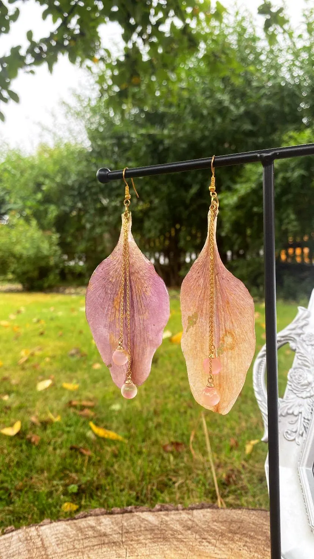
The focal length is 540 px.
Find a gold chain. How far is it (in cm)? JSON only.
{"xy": [212, 272], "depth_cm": 19.6}
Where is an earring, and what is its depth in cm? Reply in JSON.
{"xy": [216, 323], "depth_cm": 19.9}
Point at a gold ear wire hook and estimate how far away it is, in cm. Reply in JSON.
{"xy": [213, 176], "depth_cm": 19.3}
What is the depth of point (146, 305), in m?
0.210
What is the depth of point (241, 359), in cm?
19.8
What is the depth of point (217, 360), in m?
0.197
